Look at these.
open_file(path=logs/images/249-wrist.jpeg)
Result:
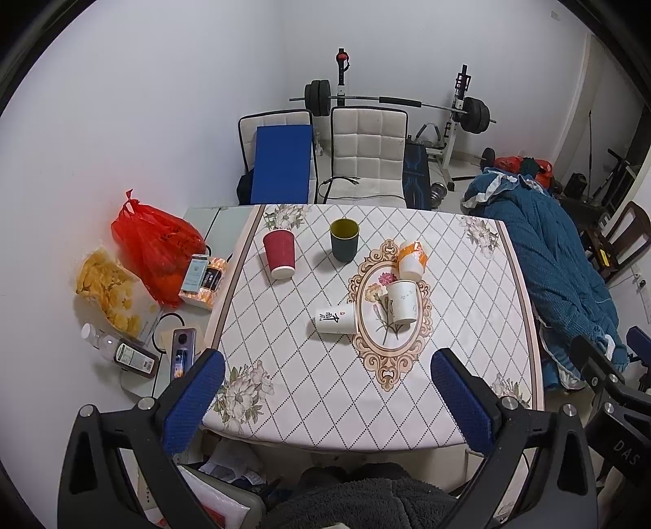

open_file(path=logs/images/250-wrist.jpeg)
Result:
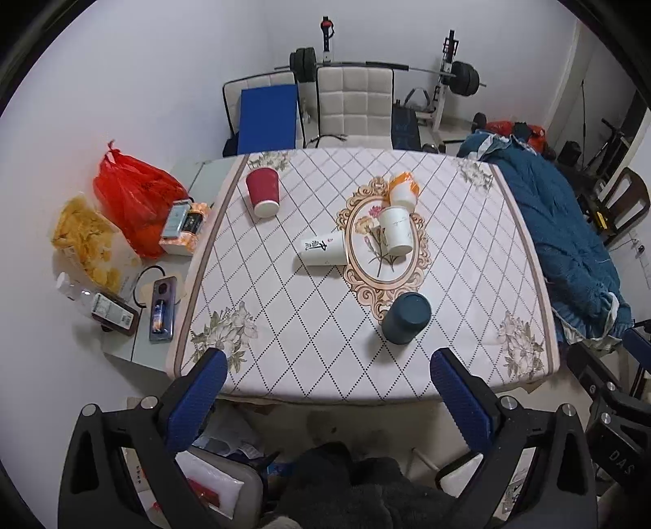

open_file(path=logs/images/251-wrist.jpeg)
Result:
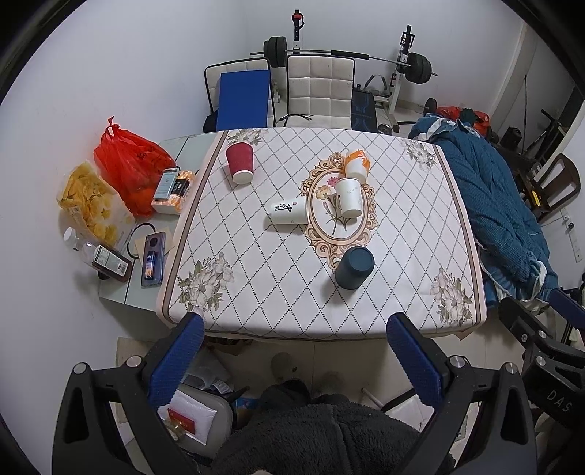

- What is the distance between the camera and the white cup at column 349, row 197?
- 53 cm
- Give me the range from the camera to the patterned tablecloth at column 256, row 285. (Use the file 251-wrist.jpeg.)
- 51 cm
